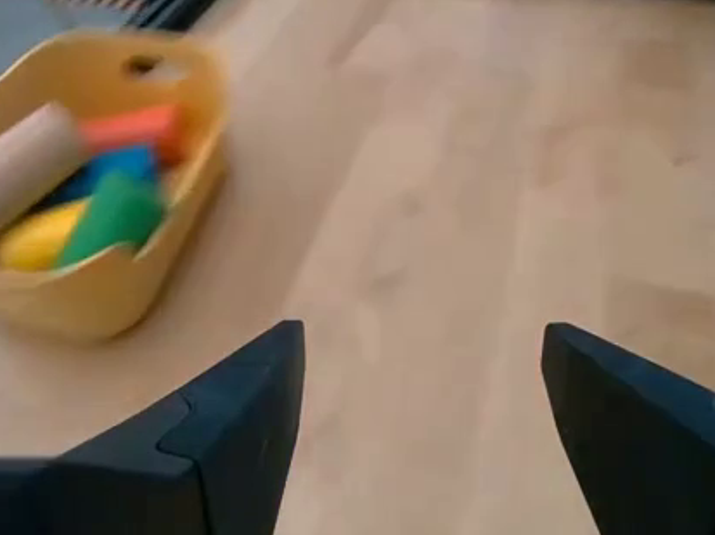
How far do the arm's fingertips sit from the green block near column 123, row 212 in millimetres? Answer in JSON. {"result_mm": 163}
